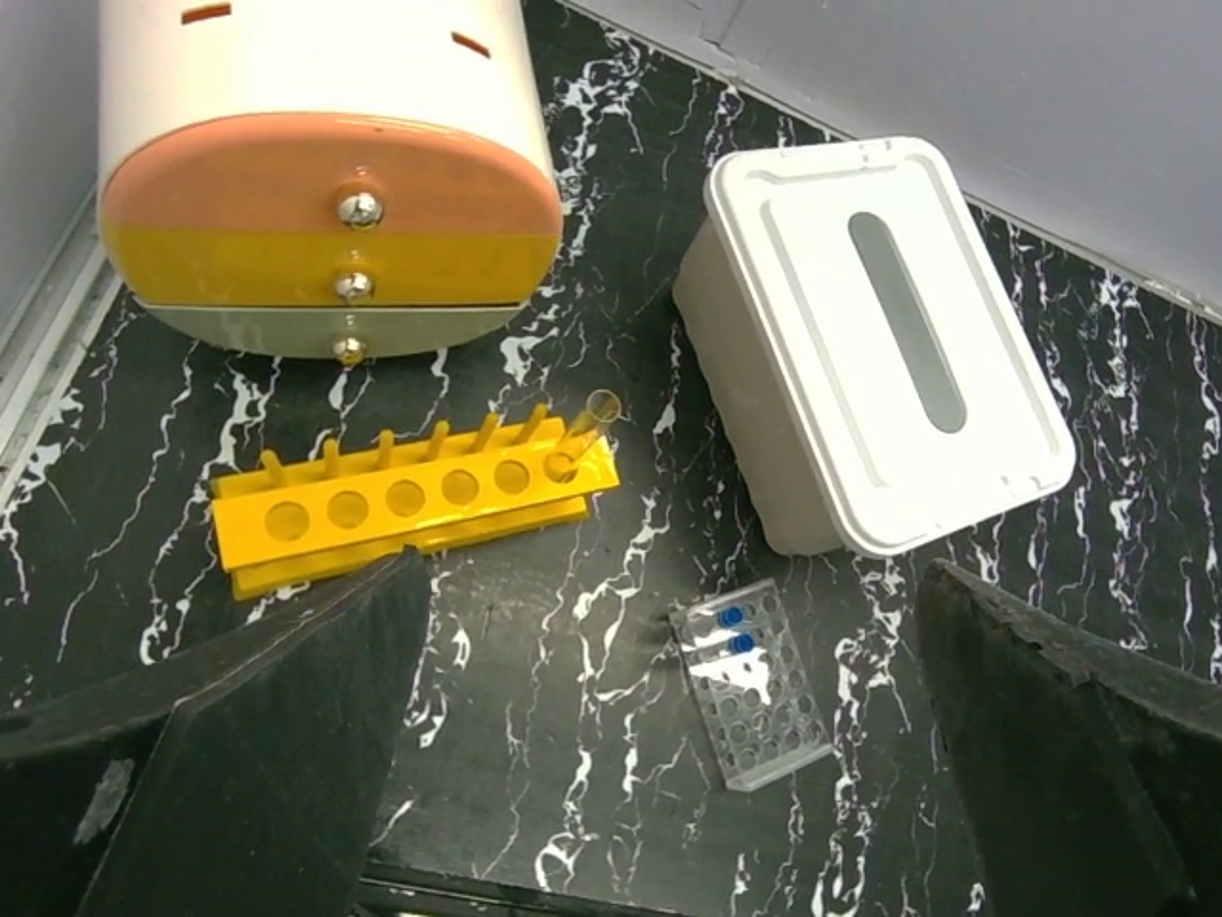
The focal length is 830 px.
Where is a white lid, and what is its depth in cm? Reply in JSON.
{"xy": [917, 390], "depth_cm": 55.8}
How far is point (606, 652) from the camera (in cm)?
58.7
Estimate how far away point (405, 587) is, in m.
0.138
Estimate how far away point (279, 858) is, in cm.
9.5
